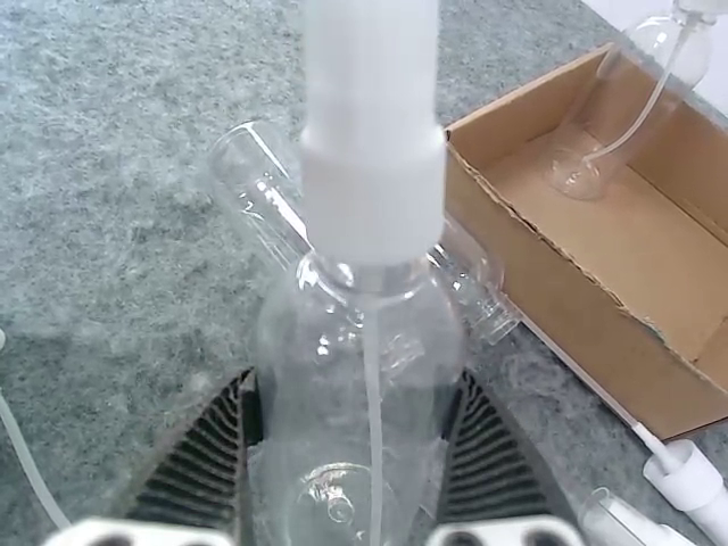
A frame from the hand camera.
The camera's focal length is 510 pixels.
How much more distant from the viewpoint is the spot at pixel (198, 180) than the spot at pixel (418, 276)? Answer in a sentence.
=> Along the depth axis, the spot at pixel (198, 180) lies beyond the spot at pixel (418, 276) by 14.7 cm.
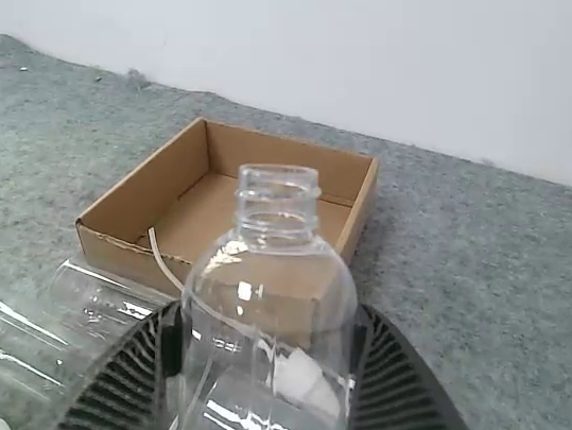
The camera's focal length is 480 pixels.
How much more distant from the viewpoint is the spot at pixel (418, 105) than the cardboard box at (153, 186)? Answer in a sentence.
=> Along the depth axis, the spot at pixel (418, 105) lies beyond the cardboard box at (153, 186) by 10.4 cm.
